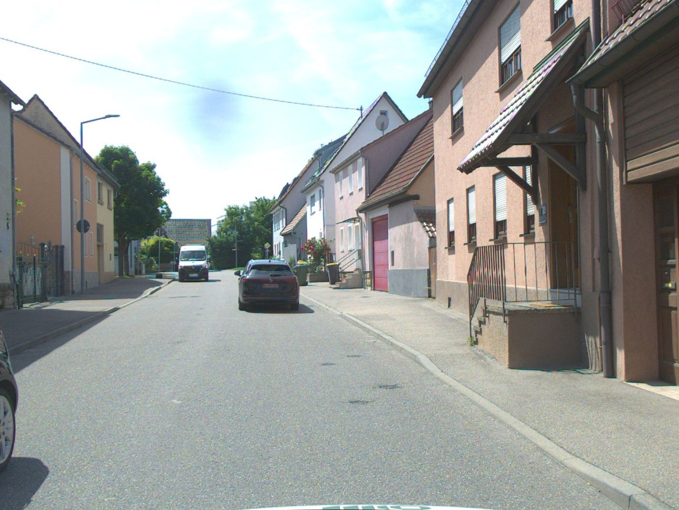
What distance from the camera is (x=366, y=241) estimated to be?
100 ft

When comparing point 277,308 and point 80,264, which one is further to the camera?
point 80,264

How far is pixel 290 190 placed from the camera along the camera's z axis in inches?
2357

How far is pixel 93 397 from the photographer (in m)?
7.51

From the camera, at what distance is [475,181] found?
49.4ft

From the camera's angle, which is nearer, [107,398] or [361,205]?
[107,398]

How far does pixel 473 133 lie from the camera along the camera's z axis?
15347mm

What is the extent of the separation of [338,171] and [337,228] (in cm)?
297

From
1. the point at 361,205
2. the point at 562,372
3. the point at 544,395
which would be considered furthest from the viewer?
the point at 361,205

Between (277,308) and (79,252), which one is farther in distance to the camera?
(79,252)

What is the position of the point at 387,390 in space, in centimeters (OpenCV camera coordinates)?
(54, 147, 781)

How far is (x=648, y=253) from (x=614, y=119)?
1.55 m

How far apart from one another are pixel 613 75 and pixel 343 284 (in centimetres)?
2405

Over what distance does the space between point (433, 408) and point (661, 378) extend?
282 centimetres

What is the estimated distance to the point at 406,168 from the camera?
2724cm

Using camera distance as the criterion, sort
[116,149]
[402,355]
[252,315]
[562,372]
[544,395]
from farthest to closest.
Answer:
[116,149] > [252,315] > [402,355] > [562,372] > [544,395]

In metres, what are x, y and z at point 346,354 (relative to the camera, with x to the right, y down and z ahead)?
(0.11, 1.47, 10.61)

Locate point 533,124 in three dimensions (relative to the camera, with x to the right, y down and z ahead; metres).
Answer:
(3.01, -1.92, 10.61)

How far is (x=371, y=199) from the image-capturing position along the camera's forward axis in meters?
29.6

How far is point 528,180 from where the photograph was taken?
1149 cm

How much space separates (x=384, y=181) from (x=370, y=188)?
0.71 m

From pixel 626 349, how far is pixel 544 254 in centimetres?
279

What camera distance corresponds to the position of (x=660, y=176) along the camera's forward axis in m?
7.80
